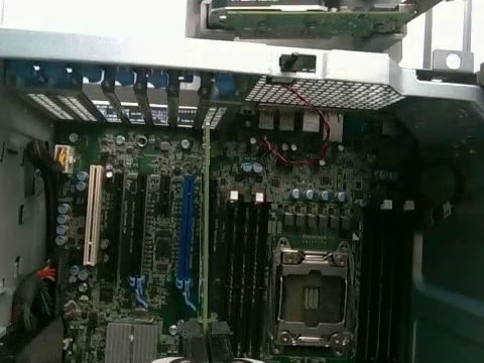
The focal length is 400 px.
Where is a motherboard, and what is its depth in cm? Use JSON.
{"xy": [233, 226], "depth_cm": 35.3}
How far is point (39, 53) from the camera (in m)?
0.205
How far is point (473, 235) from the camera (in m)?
0.291
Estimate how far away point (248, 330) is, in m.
0.349
